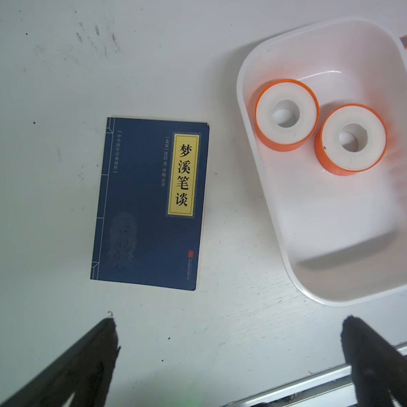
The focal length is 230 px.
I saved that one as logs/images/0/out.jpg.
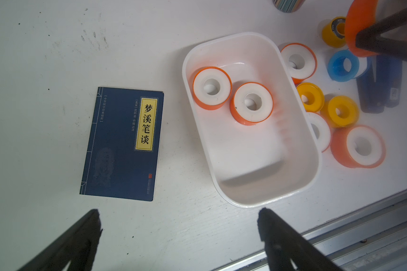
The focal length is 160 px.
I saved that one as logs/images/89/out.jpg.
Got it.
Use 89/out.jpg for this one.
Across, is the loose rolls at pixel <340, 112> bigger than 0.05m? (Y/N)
Y
